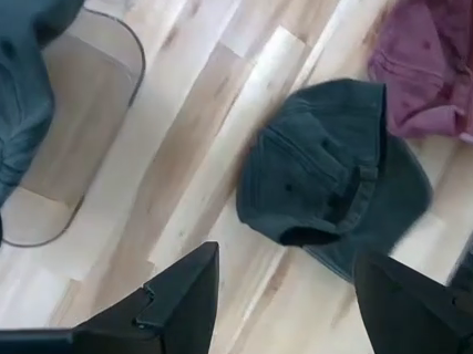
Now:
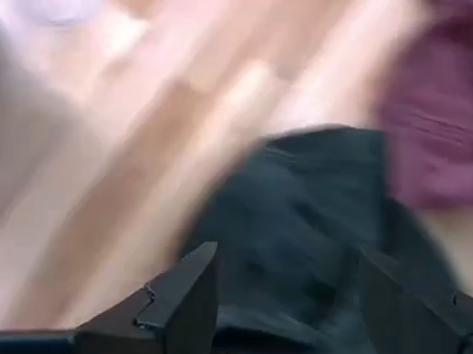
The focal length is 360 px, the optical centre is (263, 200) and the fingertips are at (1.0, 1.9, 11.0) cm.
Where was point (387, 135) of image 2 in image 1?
[380, 84]
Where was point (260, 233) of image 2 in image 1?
[295, 163]
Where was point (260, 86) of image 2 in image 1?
[285, 49]
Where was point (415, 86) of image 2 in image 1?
[399, 43]
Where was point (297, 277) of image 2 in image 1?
[321, 191]
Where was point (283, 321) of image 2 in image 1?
[315, 221]
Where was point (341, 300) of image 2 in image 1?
[354, 206]
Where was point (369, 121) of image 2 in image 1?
[366, 73]
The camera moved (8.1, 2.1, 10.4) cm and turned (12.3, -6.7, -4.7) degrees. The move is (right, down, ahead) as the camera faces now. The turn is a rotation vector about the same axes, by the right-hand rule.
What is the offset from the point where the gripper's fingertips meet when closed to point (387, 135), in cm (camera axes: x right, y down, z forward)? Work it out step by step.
In image 1: (380, 84)
Lens distortion: small
With the camera's turn undone = (380, 84) rotated by (-12.3, 6.7, 4.7) degrees = (429, 173)
Parallax in x = 429 - 387 = 42 px
Pixels from centre = 429 - 263 = 166 px
Depth = (focal length * move right - pixels from centre * move ahead) / parallax = (360 * 8.1 - 166 * 10.4) / 42 = (2916 - 1726.4) / 42 = 1189.6 / 42 = 28.3 cm
Right of the camera = (x - centre x) * depth / focal length = (387 - 263) * 28.3 / 360 = 9.7 cm
Down from the camera = (y - centre y) * depth / focal length = (135 - 200) * 28.3 / 360 = -5.1 cm
From the fingertips = (right, down, depth) - fingertips = (9.7, -5.1, 28.3) - (1.0, 1.9, 11.0) = (8.7, -7.0, 17.3) cm
Between the fingers? no
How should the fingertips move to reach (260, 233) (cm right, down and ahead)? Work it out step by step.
In image 1: (295, 163)
Lens distortion: small
With the camera's turn undone = (295, 163) rotated by (-12.3, 6.7, 4.7) degrees = (338, 245)
Parallax in x = 338 - 260 = 78 px
Pixels from centre = 338 - 263 = 75 px
Depth = (focal length * move right - pixels from centre * move ahead) / parallax = (360 * 8.1 - 75 * 10.4) / 78 = (2916 - 780) / 78 = 2136 / 78 = 27.4 cm
Right of the camera = (x - centre x) * depth / focal length = (260 - 263) * 27.4 / 360 = -0.2 cm
Down from the camera = (y - centre y) * depth / focal length = (233 - 200) * 27.4 / 360 = 2.5 cm
From the fingertips = (right, down, depth) - fingertips = (-0.2, 2.5, 27.4) - (1.0, 1.9, 11.0) = (-1.2, 0.6, 16.4) cm
Between the fingers? no
